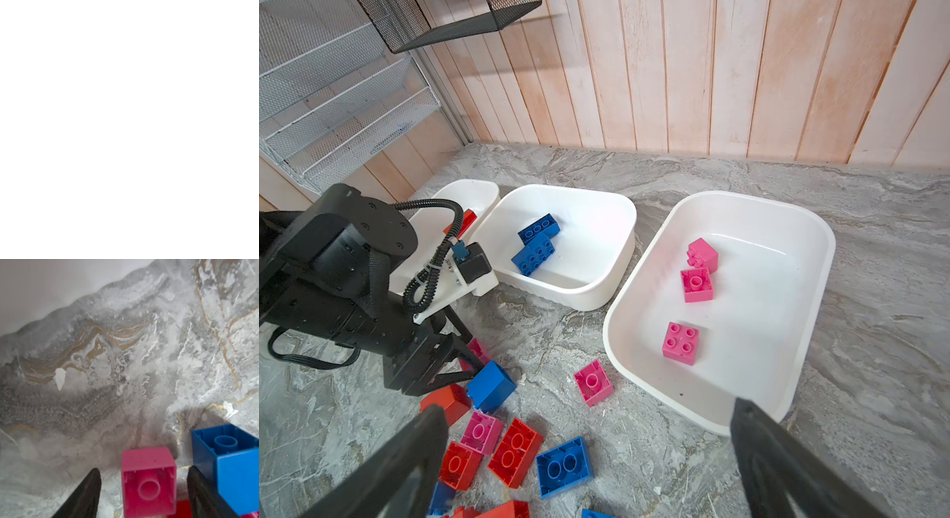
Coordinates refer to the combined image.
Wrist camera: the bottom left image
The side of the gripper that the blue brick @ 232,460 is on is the right.
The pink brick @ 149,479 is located 11 mm from the end effector's fingertips.
